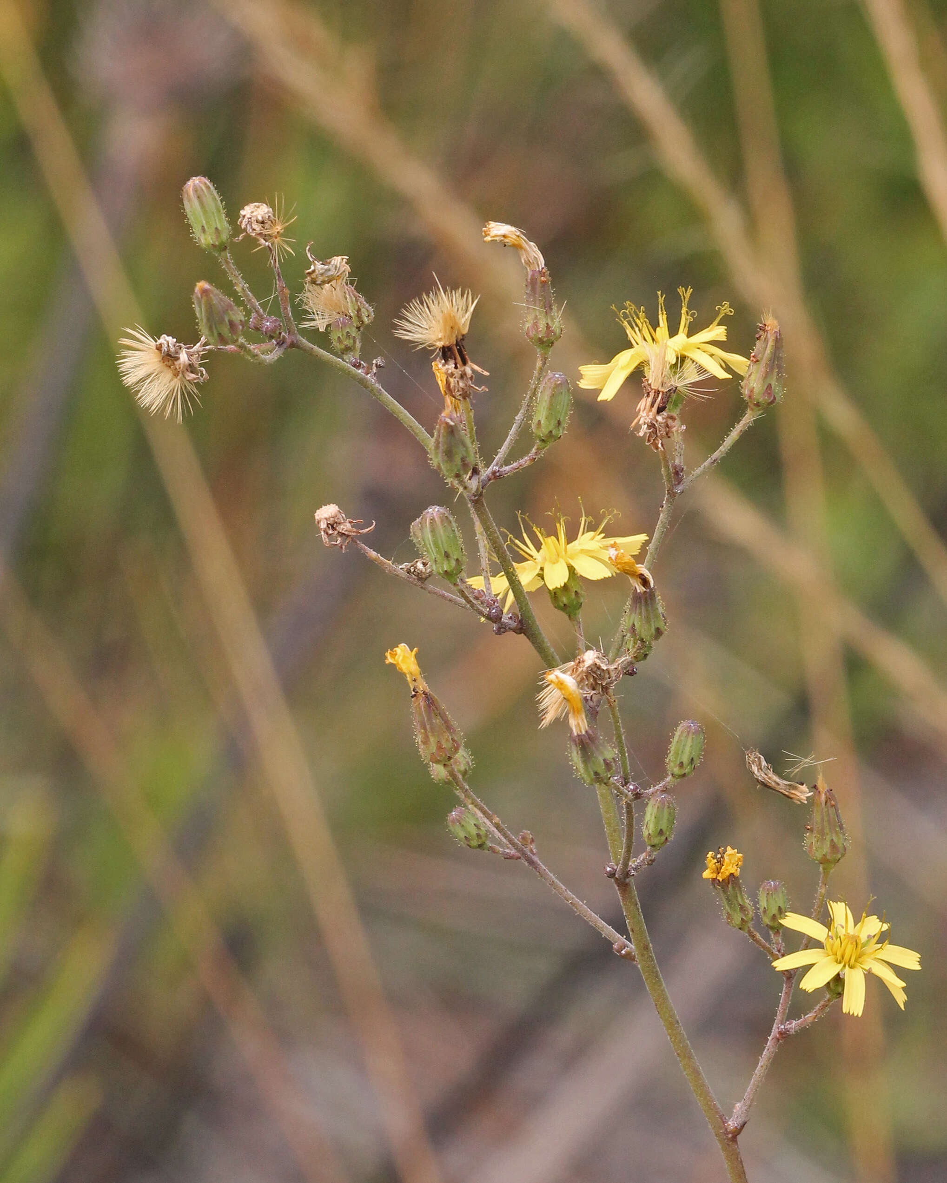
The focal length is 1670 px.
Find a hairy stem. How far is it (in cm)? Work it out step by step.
Pixel: (535, 864)
Endpoints: (447, 772), (623, 949)
Size in the image = sqrt((623 - 447)^2 + (949 - 772)^2) = 250 px
Real size ≈ 2.4 cm
Depth = focal length * real size / size in the image = 1670 * 2.4 / 250 = 16.0 cm
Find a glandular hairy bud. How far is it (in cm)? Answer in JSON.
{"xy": [766, 367], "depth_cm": 17.3}
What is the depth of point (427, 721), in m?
0.164
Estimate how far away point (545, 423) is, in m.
0.160
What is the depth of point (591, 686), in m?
0.158
